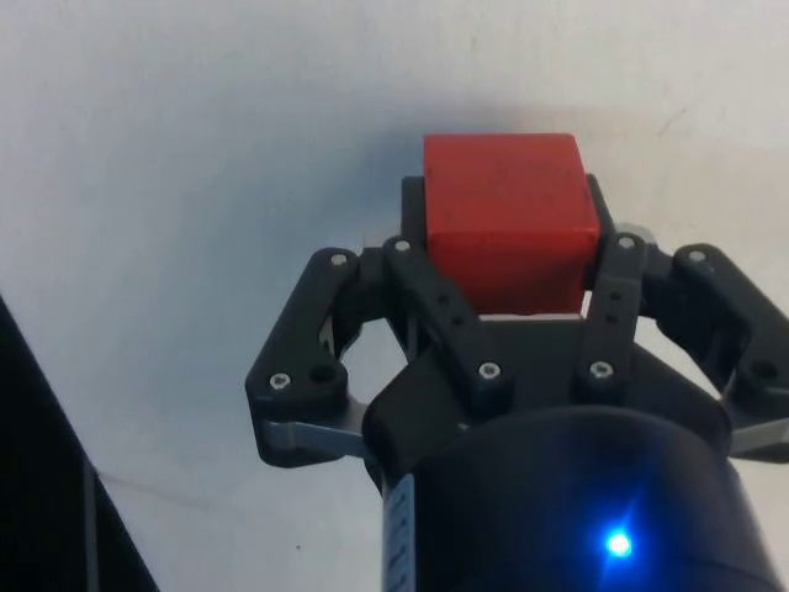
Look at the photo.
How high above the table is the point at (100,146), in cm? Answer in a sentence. It's 0.0cm up.
